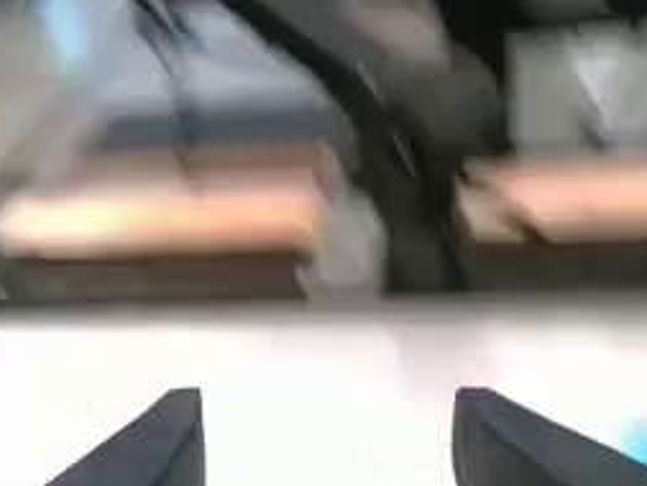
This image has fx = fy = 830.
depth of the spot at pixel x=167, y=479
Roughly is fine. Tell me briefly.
I'd say 8 cm.
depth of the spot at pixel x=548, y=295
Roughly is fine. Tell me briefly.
I'd say 56 cm.
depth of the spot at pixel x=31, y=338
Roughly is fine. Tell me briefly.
I'd say 61 cm.
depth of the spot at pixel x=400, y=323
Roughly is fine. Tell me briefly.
I'd say 56 cm.
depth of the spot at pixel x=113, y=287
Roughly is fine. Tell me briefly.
I'd say 62 cm.
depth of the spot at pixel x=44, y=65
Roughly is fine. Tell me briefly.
I'd say 381 cm.
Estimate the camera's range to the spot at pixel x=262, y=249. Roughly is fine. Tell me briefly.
63 cm.
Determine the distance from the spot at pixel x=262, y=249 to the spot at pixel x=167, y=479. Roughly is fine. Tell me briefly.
It's about 56 cm.
